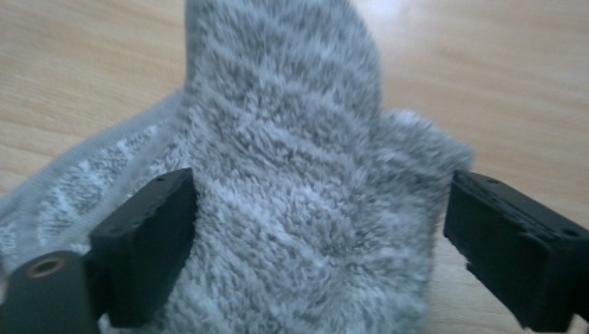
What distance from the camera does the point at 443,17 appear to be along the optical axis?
178 mm

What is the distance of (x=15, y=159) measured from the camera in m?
0.12

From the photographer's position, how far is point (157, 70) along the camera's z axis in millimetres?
151

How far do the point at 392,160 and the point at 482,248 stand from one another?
3.6 centimetres

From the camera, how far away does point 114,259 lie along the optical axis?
61mm

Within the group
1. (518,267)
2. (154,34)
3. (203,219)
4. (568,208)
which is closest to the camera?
(518,267)

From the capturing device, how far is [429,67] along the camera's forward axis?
15.8 cm

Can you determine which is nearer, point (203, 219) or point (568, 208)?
point (203, 219)

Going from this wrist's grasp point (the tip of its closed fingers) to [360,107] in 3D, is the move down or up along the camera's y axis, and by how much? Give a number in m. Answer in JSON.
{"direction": "up", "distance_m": 0.028}

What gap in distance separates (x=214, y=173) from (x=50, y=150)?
0.09 m

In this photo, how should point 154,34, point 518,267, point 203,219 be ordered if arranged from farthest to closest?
1. point 154,34
2. point 203,219
3. point 518,267

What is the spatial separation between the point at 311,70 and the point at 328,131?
0.02m

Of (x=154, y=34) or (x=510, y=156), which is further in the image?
(x=154, y=34)

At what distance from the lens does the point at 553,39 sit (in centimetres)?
17.2

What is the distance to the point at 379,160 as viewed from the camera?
99 millimetres

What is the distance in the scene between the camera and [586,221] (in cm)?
12.1

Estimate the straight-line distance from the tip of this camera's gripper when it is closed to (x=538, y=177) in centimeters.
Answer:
9.9

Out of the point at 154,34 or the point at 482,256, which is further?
the point at 154,34

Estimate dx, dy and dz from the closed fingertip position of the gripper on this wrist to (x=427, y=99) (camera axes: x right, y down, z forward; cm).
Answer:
(5.7, -4.2, 3.6)

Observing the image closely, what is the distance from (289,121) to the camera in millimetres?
97

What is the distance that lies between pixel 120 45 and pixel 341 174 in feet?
0.46

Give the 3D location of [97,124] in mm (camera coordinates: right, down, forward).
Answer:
(-88, -19, 135)

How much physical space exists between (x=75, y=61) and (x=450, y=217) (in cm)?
18.2

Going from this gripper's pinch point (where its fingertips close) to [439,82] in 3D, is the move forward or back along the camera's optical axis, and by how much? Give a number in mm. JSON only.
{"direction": "forward", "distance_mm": 41}

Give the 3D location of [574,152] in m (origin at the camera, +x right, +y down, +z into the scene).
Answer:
(0.128, -0.007, 0.136)

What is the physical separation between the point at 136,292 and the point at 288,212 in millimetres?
44

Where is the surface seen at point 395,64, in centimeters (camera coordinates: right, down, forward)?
(5.4, -5.4, 15.8)
